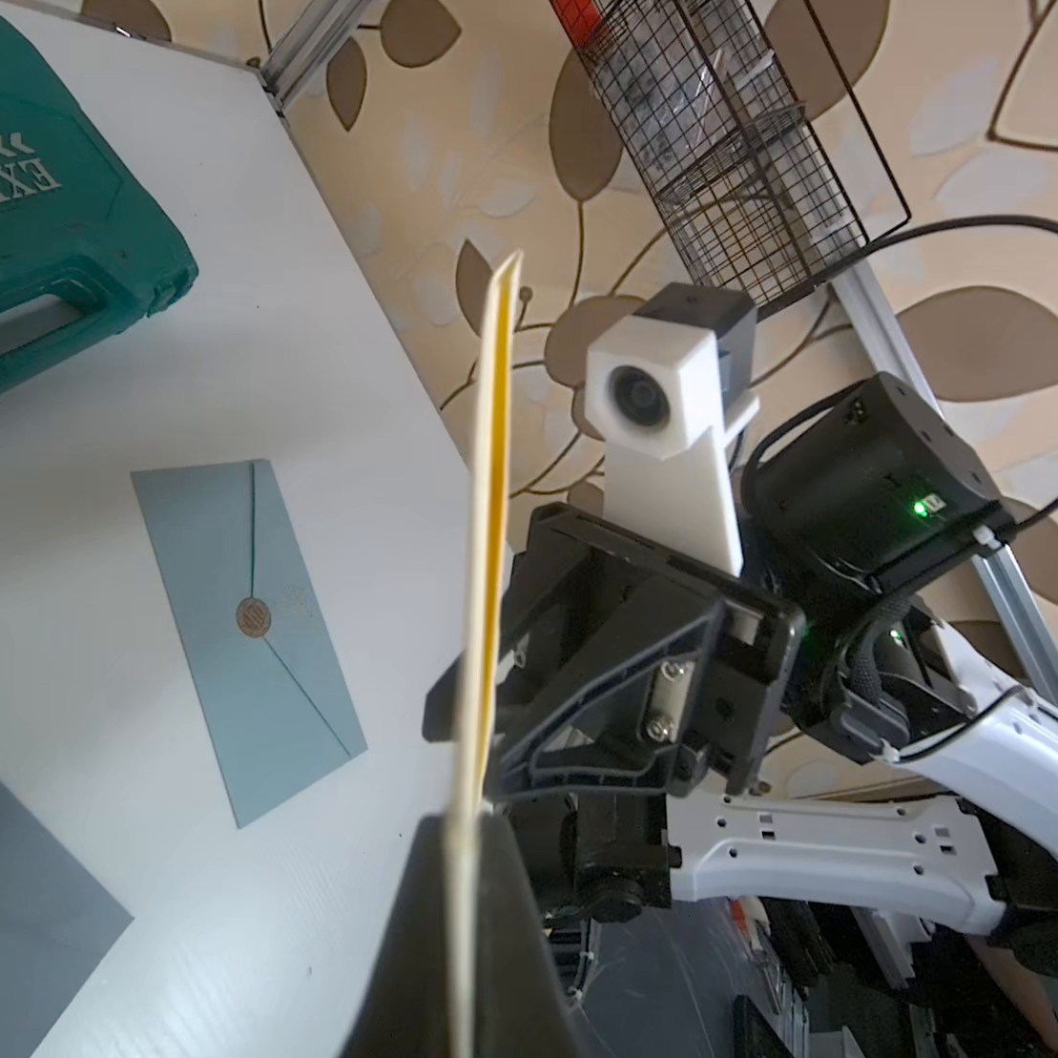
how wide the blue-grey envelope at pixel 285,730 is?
10.1 centimeters.
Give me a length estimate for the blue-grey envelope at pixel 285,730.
21.7 centimeters.
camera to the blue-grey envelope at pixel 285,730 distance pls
42.8 centimeters.
